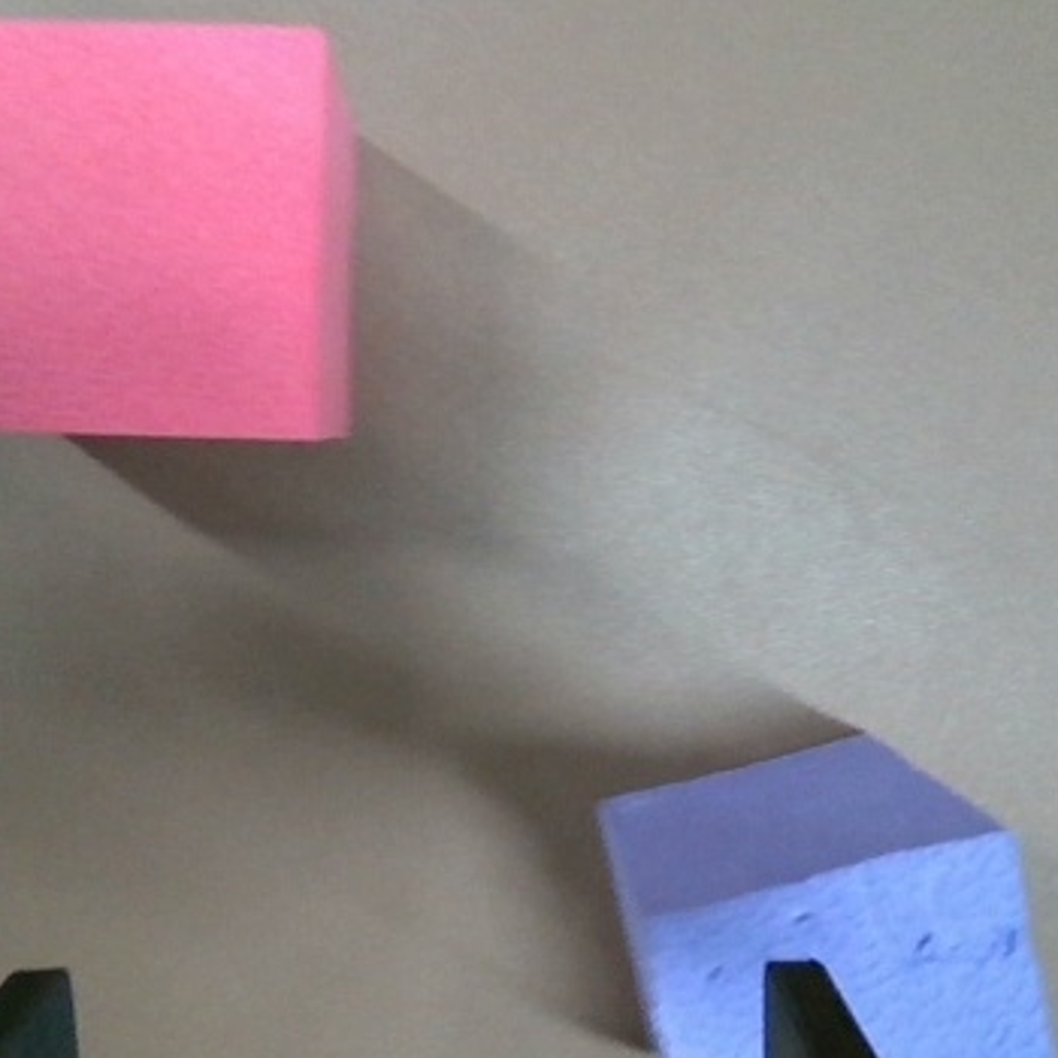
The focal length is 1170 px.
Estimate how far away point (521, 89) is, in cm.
22.7
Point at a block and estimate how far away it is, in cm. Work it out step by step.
Location: (134, 188)
Endpoints: (128, 433), (137, 25)
Apparent size = sqrt((137 - 128)**2 + (433 - 25)**2) = 408 px
Physical size ~ 5.9 cm
Depth = focal length * physical size / apparent size = 1170 * 5.9 / 408 = 16.9 cm
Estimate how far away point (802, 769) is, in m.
0.23
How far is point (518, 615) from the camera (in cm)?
23.7
